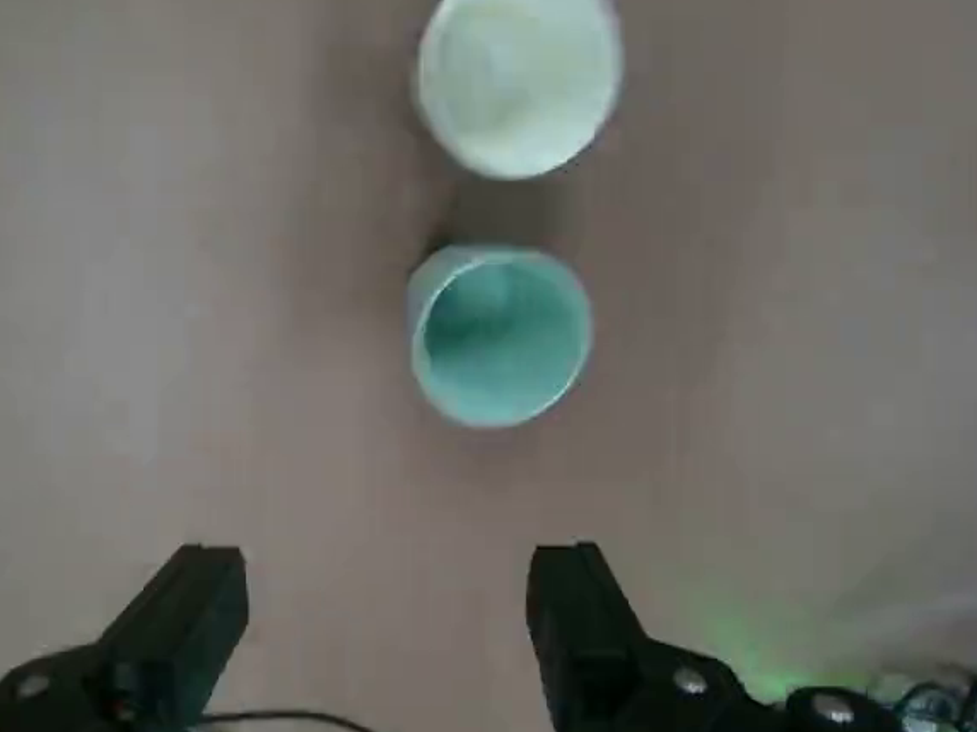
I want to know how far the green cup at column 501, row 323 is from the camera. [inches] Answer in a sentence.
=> Looking through the camera, the green cup at column 501, row 323 is about 14.1 in away.
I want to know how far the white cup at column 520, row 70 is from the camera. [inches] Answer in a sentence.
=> Looking through the camera, the white cup at column 520, row 70 is about 12.5 in away.
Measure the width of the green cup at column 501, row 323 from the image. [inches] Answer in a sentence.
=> The width across the green cup at column 501, row 323 works out to 3.1 in.
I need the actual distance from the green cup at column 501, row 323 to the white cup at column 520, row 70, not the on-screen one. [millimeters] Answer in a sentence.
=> The estimated distance from the white cup at column 520, row 70 to the green cup at column 501, row 323 is 127 mm.
